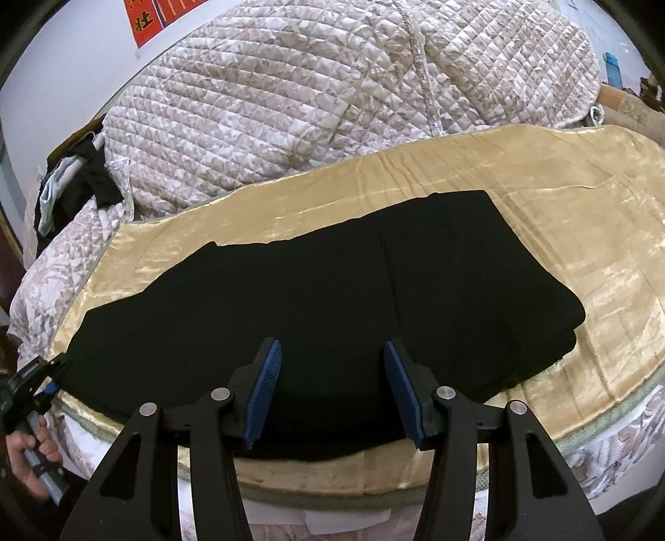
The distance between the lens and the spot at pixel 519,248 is 5.6 inches.
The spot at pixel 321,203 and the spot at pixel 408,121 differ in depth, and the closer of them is the spot at pixel 321,203.
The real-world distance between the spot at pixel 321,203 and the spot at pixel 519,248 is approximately 9.4 inches.
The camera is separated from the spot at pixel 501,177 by 9.2 inches.
